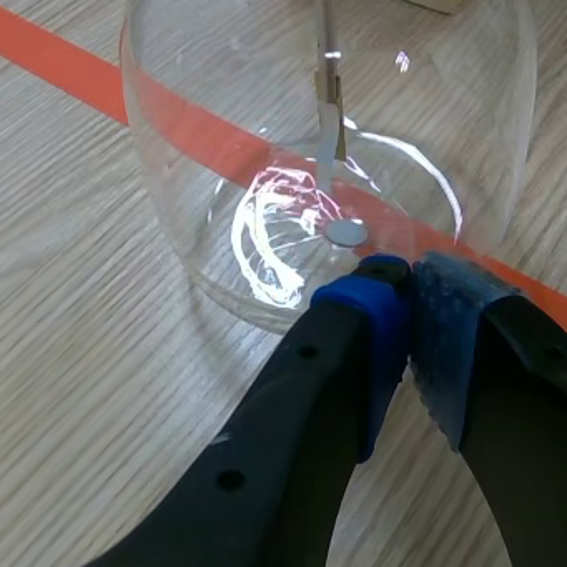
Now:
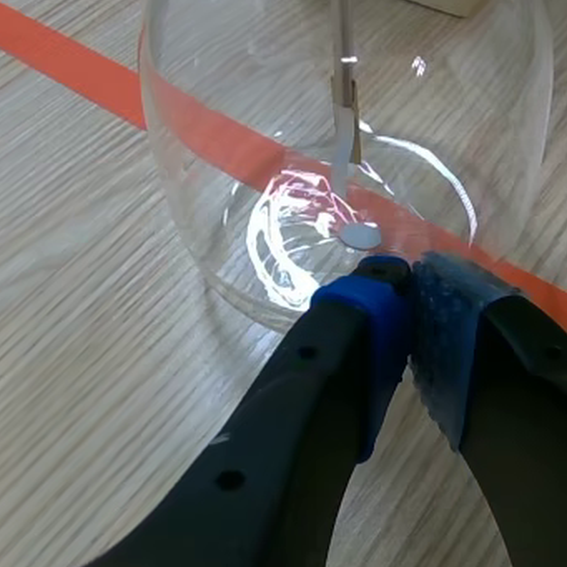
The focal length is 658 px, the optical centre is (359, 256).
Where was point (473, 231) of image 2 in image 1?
[458, 228]
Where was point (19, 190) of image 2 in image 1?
[0, 187]
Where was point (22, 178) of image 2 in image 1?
[4, 175]
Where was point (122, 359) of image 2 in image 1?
[105, 358]
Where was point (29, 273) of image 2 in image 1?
[11, 271]
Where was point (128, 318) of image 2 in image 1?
[112, 316]
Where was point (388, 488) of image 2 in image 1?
[373, 484]
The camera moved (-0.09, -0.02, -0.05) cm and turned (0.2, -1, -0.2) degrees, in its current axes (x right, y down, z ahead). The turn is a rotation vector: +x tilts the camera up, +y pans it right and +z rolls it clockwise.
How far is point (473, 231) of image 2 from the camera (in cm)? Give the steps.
Match in image 1: (458, 228)
Lens distortion: small
Corrected for the turn = (458, 228) rotated by (-0.2, 1, 0.2) degrees = (470, 231)
Parallax in x = 470 - 473 = -3 px, too small to triangulate
Depth by eye ≈ 18.8 cm
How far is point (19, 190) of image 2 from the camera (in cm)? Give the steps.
Match in image 1: (0, 187)
Lens distortion: small
Corrected for the turn = (0, 187) rotated by (-0.2, 1, 0.2) degrees = (15, 189)
Parallax in x = 15 - 19 = -4 px, too small to triangulate
Depth by eye ≈ 21.1 cm
